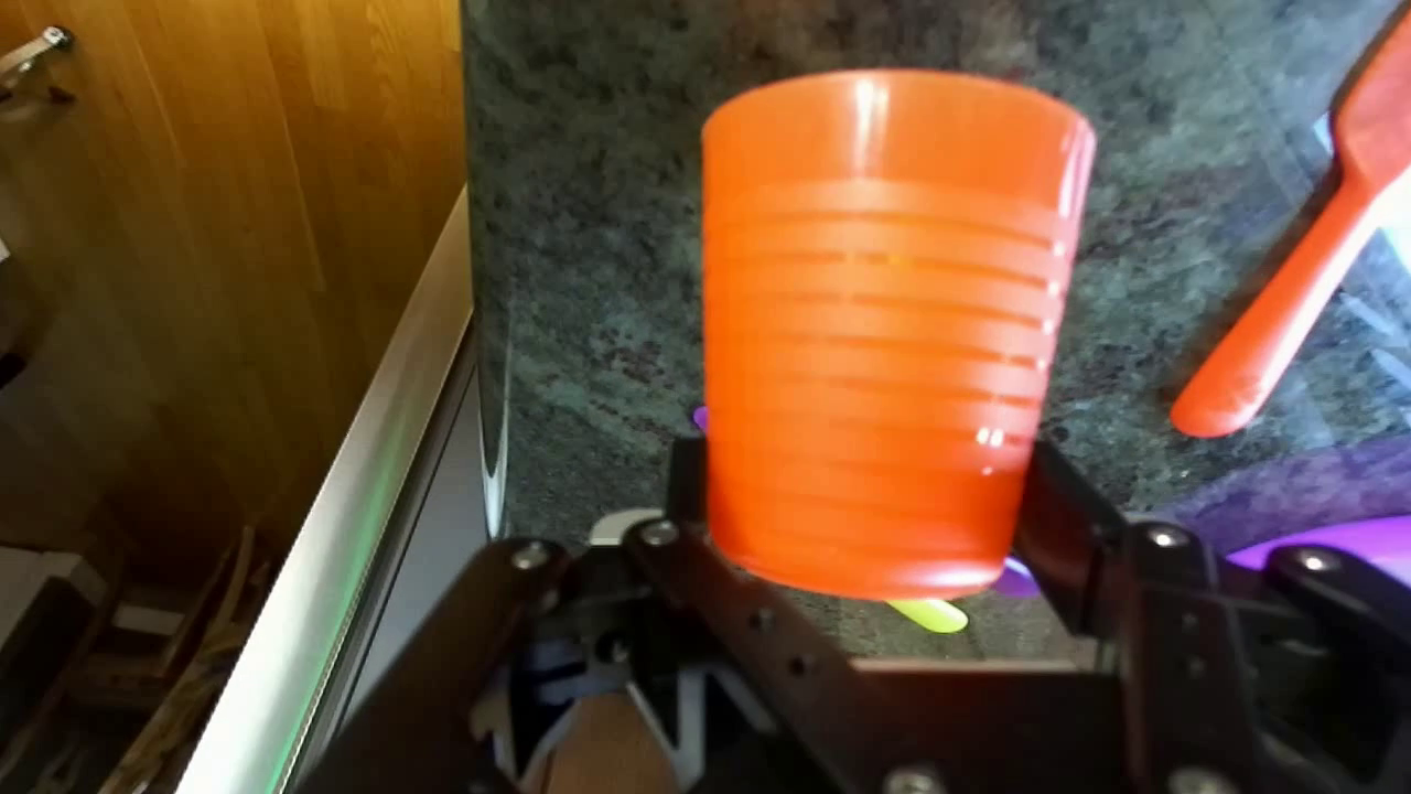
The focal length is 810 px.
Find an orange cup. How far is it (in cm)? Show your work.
Position in the image: (882, 330)
Endpoints: (846, 596), (906, 70)
Size in the image = √((906 − 846)² + (596 − 70)²) = 529 px
Real size ≈ 8.4 cm
Distance from the camera = focal length × real size ÷ size in the image = 810 × 8.4 ÷ 529 = 12.9 cm
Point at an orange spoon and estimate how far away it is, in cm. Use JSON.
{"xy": [1268, 324], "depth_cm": 21.5}
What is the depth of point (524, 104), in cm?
19.3
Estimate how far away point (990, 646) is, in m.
0.404
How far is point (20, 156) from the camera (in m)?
1.447
